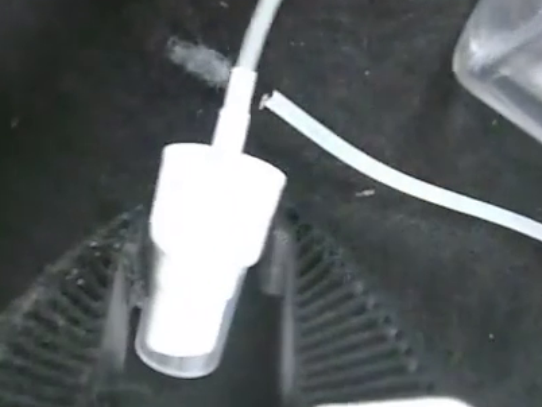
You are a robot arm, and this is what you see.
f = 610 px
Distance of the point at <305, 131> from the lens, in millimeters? 136 millimeters.
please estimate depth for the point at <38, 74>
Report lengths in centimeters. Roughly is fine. 13 centimeters.
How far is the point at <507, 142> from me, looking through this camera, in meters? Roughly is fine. 0.14 meters.
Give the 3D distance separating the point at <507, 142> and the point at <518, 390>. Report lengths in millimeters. 58 millimeters.
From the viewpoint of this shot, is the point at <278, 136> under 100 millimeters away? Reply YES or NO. NO.
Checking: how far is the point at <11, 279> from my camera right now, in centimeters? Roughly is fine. 14 centimeters.
